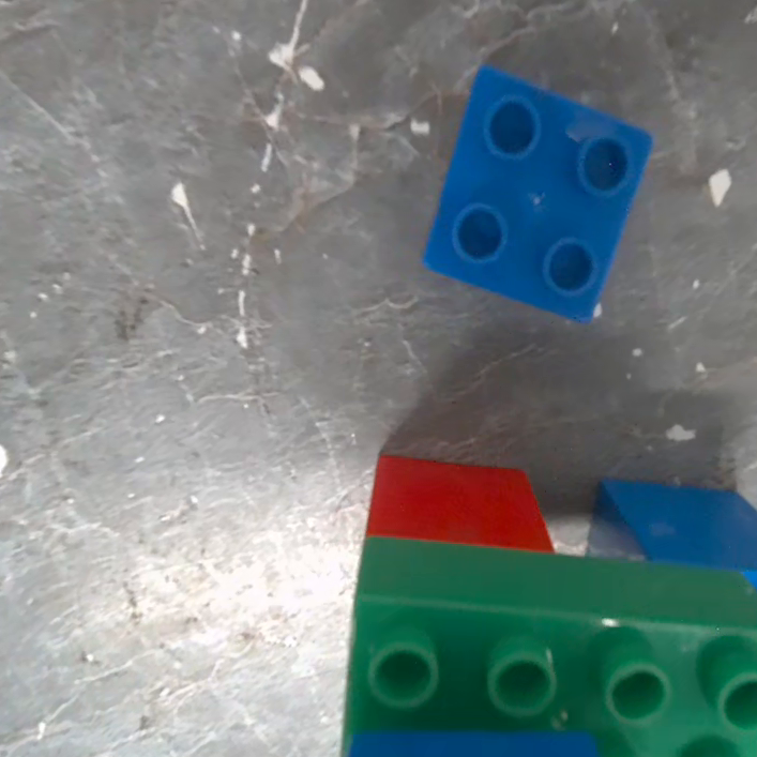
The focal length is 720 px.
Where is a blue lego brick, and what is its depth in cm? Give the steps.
Position in the image: (548, 165)
Opposite edges: (450, 166), (623, 225)
Size in the image = √((623 - 450)² + (225 - 166)²) = 183 px
True size ≈ 3.1 cm
Distance from the camera = focal length · true size / size in the image = 720 · 3.1 / 183 = 12.2 cm
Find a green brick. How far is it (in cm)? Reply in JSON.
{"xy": [634, 651], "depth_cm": 9.9}
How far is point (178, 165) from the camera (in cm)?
13.5
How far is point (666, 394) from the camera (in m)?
0.153
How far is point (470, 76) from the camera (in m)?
0.134
